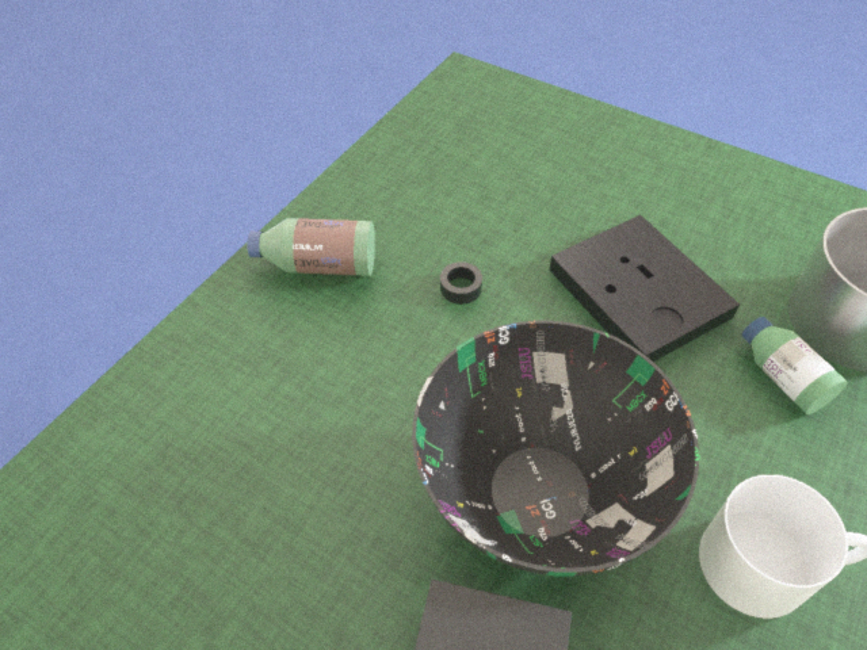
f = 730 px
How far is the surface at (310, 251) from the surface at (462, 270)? 17 cm
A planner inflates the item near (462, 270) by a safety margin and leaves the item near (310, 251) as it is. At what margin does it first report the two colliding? 8 cm
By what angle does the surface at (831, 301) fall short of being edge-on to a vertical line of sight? 1°
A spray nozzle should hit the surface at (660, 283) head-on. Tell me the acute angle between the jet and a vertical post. 0°
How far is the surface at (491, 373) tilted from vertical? 28°
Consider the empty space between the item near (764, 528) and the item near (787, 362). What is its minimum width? 12 cm
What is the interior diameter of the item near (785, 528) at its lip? 9 cm
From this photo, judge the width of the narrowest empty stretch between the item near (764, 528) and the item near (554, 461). 4 cm
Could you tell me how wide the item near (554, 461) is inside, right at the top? 22 cm
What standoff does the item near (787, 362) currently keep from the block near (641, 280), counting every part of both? 3 cm
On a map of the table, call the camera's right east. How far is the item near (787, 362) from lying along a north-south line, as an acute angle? 27°
